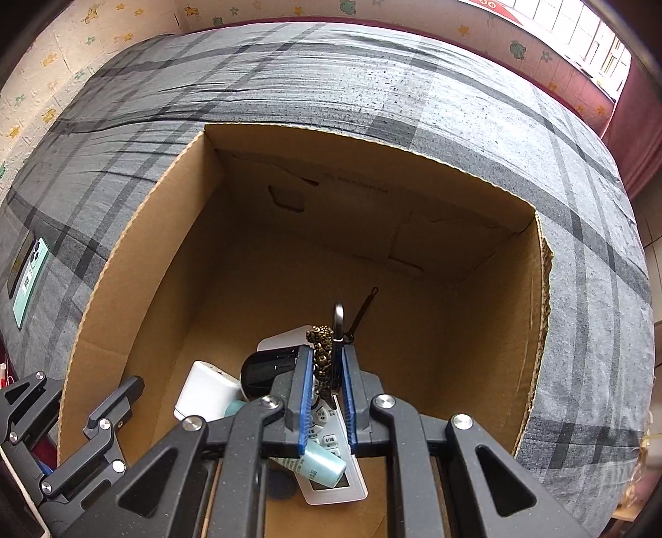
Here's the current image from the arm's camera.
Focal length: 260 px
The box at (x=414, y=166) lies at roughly 118 millimeters from the camera.
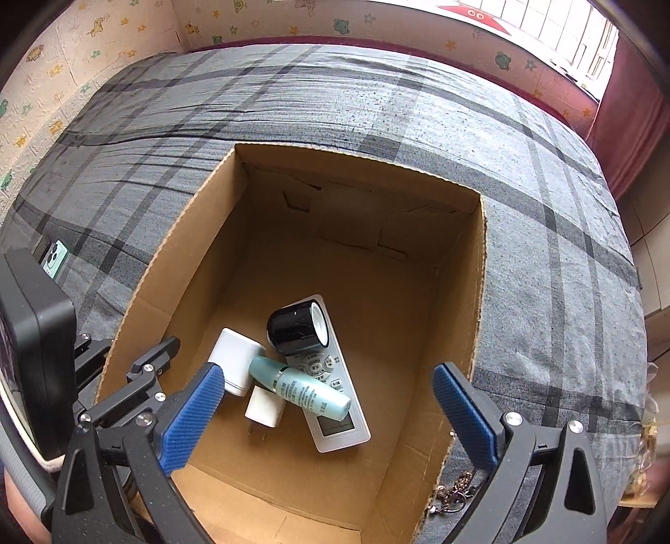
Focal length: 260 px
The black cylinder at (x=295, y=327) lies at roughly 182 millimeters from the camera.
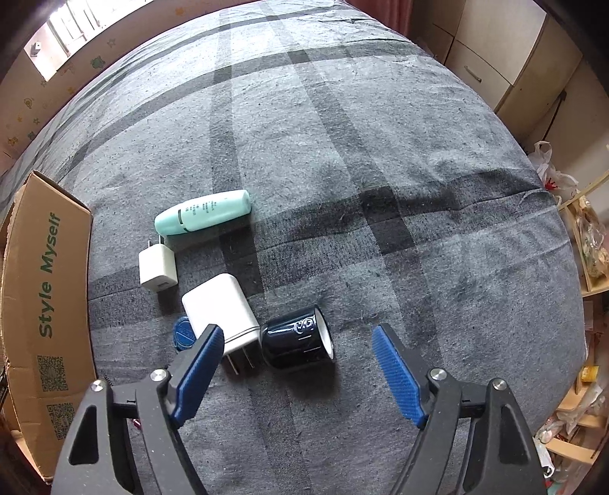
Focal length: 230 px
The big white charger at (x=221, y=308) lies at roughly 147 millimeters from the camera.
